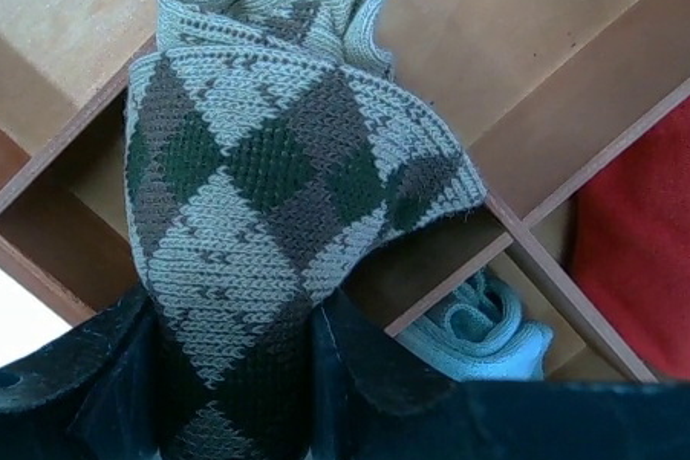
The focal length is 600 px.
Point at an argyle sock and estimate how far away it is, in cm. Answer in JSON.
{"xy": [279, 156], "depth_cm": 9.6}
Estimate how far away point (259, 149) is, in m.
0.096
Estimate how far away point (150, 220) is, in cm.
10.1
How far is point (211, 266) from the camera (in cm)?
9.9
